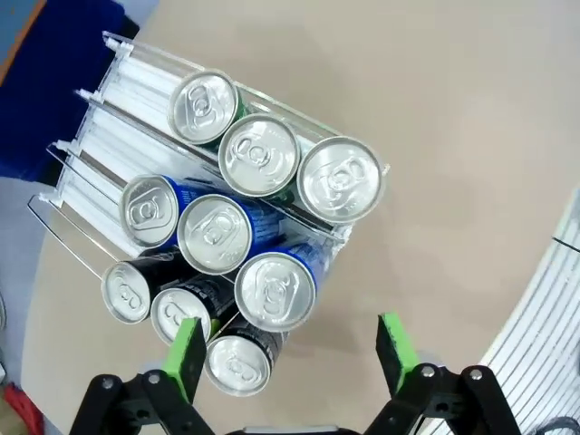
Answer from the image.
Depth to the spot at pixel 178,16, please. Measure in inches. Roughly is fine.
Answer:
Its depth is about 14 inches.
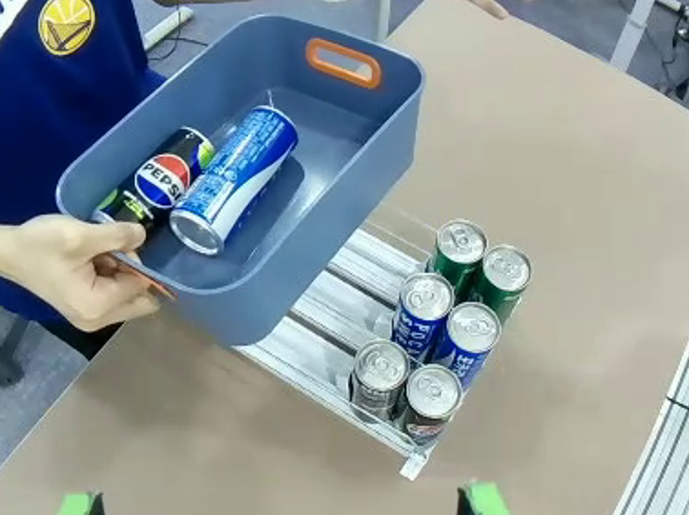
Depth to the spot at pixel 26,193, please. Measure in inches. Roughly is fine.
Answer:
Its depth is about 25 inches.
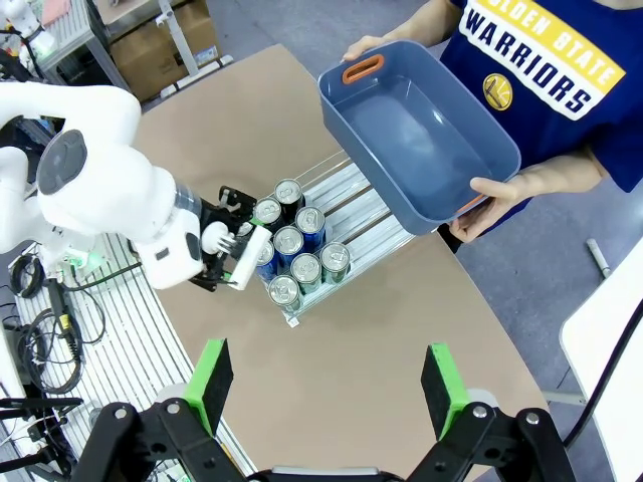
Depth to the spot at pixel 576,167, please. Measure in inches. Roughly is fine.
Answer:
Its depth is about 19 inches.
